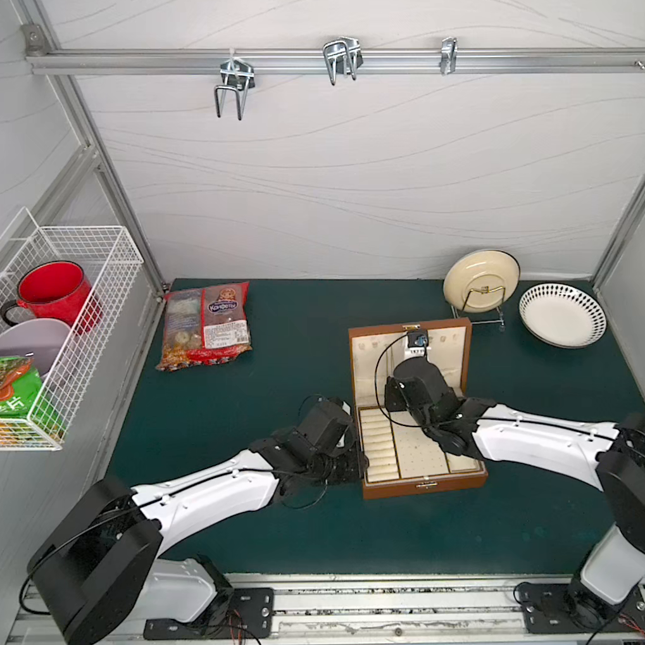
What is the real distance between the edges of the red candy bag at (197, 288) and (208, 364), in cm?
20.3
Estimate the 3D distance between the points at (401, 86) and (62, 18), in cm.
60.3
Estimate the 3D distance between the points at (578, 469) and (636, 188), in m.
0.819
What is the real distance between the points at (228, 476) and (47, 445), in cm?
24.9
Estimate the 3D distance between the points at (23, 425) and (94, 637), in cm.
25.5
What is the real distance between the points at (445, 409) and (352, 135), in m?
0.593
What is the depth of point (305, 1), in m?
0.775
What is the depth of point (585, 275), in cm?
127.4
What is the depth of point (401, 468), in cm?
84.9
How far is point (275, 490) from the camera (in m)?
0.597
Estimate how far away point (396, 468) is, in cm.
84.9
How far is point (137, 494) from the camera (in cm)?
46.9
